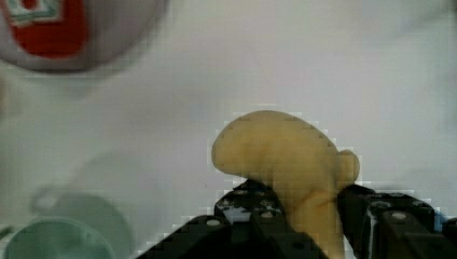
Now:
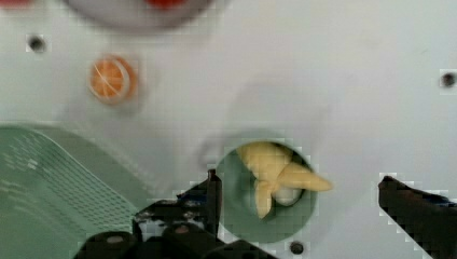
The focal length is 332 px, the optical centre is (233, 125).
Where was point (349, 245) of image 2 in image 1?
out of view
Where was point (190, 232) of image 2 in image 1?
on the gripper
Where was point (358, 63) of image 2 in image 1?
out of view
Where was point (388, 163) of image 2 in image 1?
out of view
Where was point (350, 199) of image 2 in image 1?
out of view
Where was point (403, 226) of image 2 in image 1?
on the gripper
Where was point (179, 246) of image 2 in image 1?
on the gripper
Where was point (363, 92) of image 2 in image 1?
out of view
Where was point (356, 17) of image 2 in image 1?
out of view
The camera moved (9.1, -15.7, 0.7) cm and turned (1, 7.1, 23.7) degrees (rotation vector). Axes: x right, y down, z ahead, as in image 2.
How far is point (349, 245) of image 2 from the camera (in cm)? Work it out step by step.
Same point in image 1: out of view, so can't triangulate
Depth: about 39.0 cm
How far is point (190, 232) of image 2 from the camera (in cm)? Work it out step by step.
Same point in image 1: it moves with the camera, so can't triangulate
Depth: about 10.0 cm
